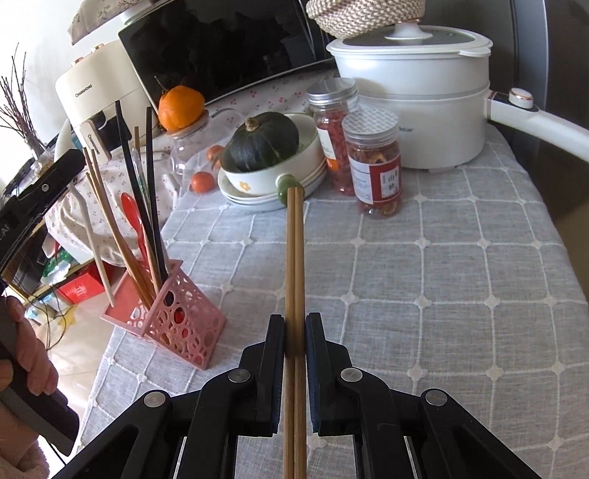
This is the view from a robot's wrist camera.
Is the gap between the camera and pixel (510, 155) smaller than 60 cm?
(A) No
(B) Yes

(B) Yes

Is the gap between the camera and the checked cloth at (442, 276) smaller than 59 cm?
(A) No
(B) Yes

(B) Yes

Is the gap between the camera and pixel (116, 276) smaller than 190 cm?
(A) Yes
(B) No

(A) Yes

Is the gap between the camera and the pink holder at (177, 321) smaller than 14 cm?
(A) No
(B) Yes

(A) No

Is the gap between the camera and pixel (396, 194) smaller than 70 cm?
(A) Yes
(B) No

(A) Yes

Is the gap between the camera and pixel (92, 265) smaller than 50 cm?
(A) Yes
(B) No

(B) No

